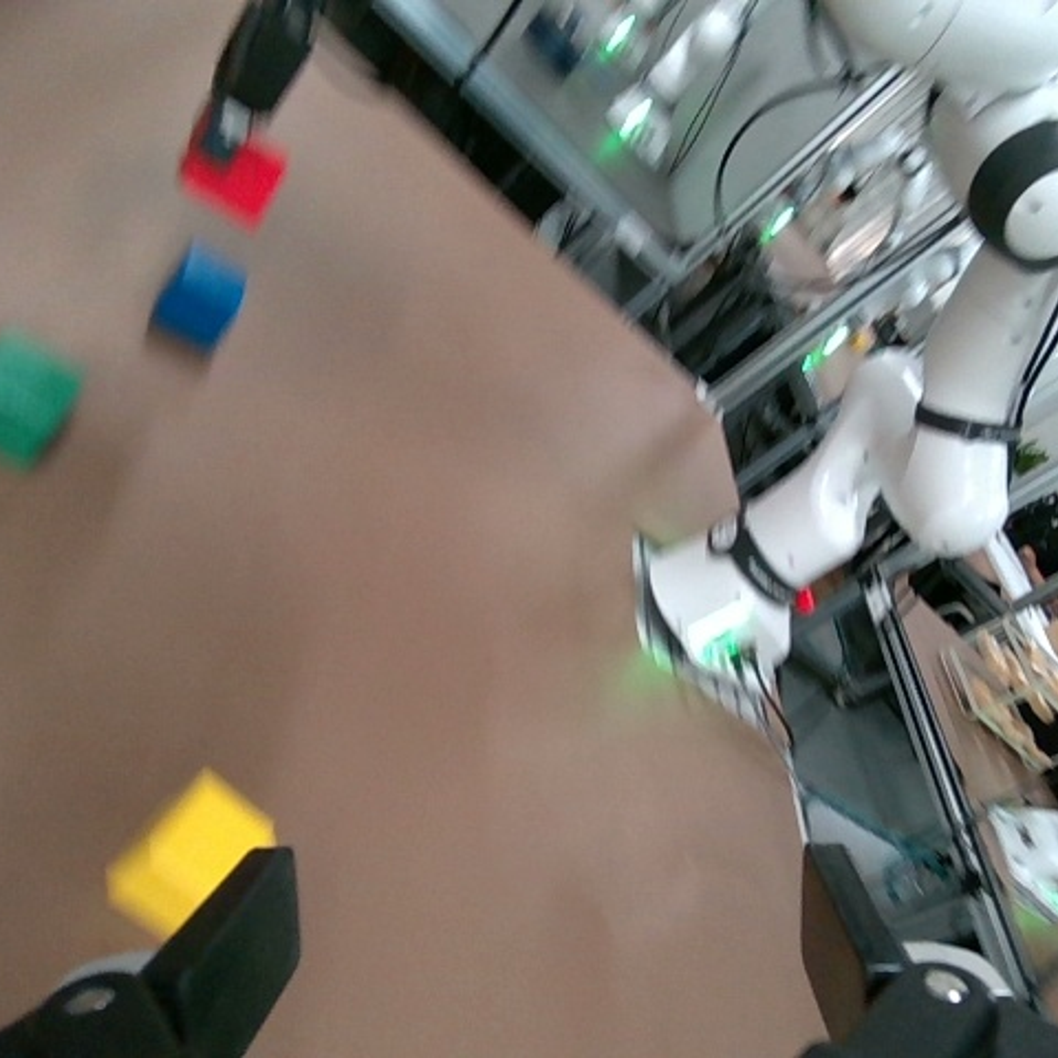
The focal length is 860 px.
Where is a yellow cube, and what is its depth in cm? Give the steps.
Location: (210, 827)
Endpoints: (133, 917), (244, 801)
Span in pixels = √((244 - 133)² + (917 - 801)²) = 161 px
Physical span ≈ 7.8 cm
Distance from the camera = focal length · physical span / span in pixels = 860 · 7.8 / 161 = 41.7 cm
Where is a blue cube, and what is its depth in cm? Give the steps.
Location: (199, 303)
Endpoints: (178, 337), (225, 260)
Span in pixels = √((225 - 178)² + (337 - 260)²) = 90 px
Physical span ≈ 7.4 cm
Distance from the camera = focal length · physical span / span in pixels = 860 · 7.4 / 90 = 70.7 cm
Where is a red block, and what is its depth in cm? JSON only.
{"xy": [239, 186], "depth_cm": 63.5}
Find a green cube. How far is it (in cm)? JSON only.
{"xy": [14, 402], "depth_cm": 49.5}
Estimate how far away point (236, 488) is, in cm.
65.0
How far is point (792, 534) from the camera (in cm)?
96.7
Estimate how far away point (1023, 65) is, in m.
0.587
